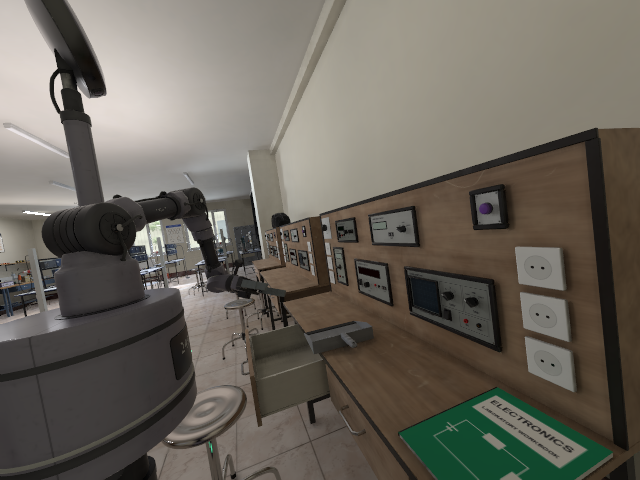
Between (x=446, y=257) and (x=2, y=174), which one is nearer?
(x=446, y=257)

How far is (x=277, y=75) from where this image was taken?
2974 mm

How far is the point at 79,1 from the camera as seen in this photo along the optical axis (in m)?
1.802

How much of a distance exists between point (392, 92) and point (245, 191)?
908.0 centimetres

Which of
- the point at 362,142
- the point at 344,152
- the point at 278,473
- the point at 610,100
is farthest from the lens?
the point at 344,152

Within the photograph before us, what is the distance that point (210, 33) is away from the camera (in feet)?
7.351

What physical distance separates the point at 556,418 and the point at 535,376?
0.077 m

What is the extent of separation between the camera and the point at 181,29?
7.074 ft

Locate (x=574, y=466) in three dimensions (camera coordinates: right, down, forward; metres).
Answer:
(0.421, 0.375, 0.421)

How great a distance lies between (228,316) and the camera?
417.0cm

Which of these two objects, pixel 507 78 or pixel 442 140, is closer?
pixel 507 78

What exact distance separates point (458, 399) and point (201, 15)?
2.925 meters

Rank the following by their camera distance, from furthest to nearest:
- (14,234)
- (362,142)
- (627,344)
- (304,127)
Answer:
1. (14,234)
2. (304,127)
3. (362,142)
4. (627,344)

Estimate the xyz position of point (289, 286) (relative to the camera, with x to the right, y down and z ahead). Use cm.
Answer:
(-26.2, 39.9, 218.3)

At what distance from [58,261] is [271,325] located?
5637 mm

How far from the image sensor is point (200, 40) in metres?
2.301

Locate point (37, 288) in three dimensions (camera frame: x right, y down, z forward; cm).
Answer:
(-536.2, 92.0, 483.0)

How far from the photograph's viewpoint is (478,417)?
0.546 m

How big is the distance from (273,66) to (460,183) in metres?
2.899

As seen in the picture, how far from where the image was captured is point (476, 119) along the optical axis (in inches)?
44.49

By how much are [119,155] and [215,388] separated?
17.012ft

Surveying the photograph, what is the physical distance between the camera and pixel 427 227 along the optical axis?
0.819 metres

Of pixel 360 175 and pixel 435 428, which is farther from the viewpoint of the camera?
pixel 360 175
